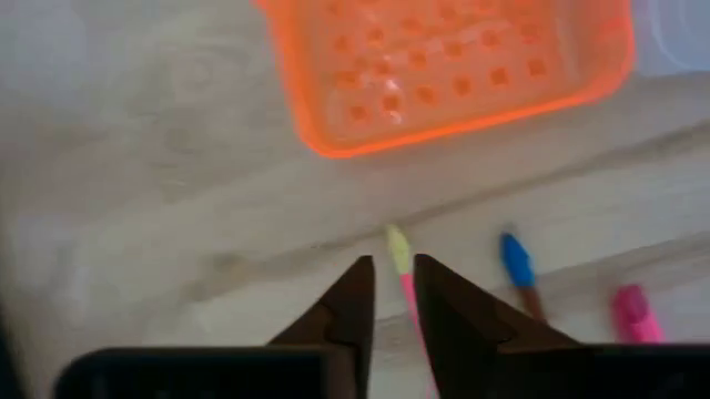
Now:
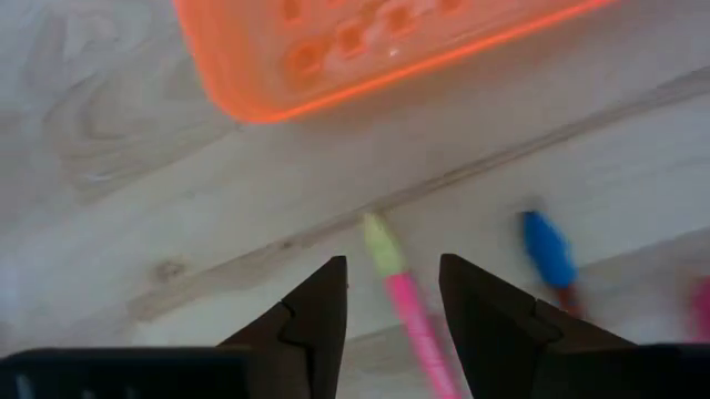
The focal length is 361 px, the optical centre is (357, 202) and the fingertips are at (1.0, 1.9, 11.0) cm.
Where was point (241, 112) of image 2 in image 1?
[316, 147]
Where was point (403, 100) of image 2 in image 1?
[425, 150]
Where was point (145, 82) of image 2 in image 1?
[231, 114]
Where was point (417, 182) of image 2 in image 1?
[429, 207]
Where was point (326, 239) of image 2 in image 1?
[357, 243]
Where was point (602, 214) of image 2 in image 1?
[555, 238]
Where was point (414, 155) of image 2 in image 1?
[428, 188]
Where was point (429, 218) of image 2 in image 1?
[435, 233]
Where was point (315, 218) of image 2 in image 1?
[350, 227]
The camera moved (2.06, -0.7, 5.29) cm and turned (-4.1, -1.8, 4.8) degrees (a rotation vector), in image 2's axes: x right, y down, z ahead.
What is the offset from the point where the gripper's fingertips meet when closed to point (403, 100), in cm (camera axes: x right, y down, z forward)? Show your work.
In image 1: (425, 150)
Lens distortion: small
Without the rotation = (425, 150) rotated by (4.1, 1.8, -4.8) degrees = (432, 117)
Parallax in x = 432 - 403 = 29 px
Pixels from centre = 432 - 357 = 75 px
Depth = (focal length · move right - pixels from centre · move ahead) / parallax = (361 · 2.06 - 75 · 5.29) / 29 = (743.66 - 396.75) / 29 = 346.91 / 29 = 12.0 cm
Right of the camera = (x - centre x) · depth / focal length = (403 - 357) · 12.0 / 361 = 1.5 cm
Down from the camera = (y - centre y) · depth / focal length = (100 - 202) · 12.0 / 361 = -3.4 cm
From the fingertips = (right, down, depth) - fingertips = (1.5, -3.4, 12.0) - (1.0, 1.9, 11.0) = (0.5, -5.3, 1.0) cm
Would closing now pinch that exact spot? no
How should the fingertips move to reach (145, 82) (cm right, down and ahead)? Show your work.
In image 1: (231, 114)
Lens distortion: small
Without the rotation = (231, 114) rotated by (4.1, 1.8, -4.8) degrees = (233, 98)
Parallax in x = 233 - 145 = 88 px
Pixels from centre = 233 - 357 = -124 px
Depth = (focal length · move right - pixels from centre · move ahead) / parallax = (361 · 2.06 - (-124) · 5.29) / 88 = (743.66 - (-655.96)) / 88 = 1399.62 / 88 = 15.9 cm
Right of the camera ≈ -9.5 cm
Down from the camera ≈ -5.4 cm
From the fingertips = (right, down, depth) - fingertips = (-9.5, -5.4, 15.9) - (1.0, 1.9, 11.0) = (-10.5, -7.3, 4.9) cm
Would closing now pinch that exact spot? no
